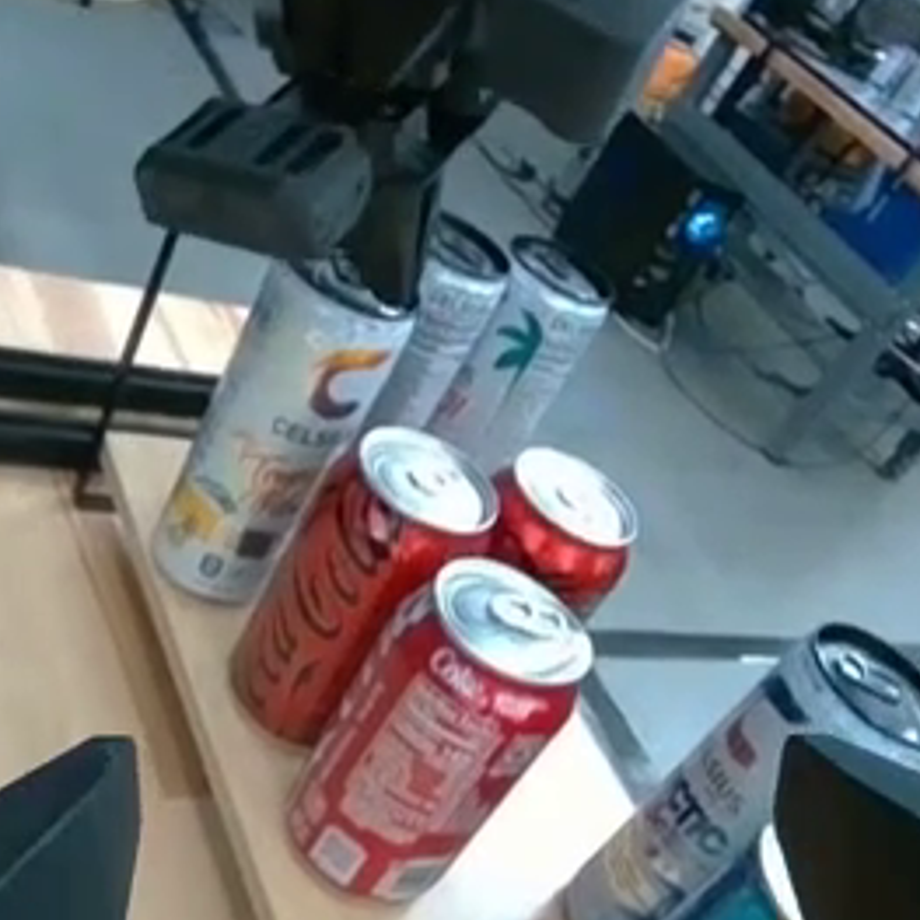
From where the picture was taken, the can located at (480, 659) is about 13.6 inches away.
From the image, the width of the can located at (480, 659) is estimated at 2.4 inches.
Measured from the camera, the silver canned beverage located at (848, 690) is 14.3 inches away.
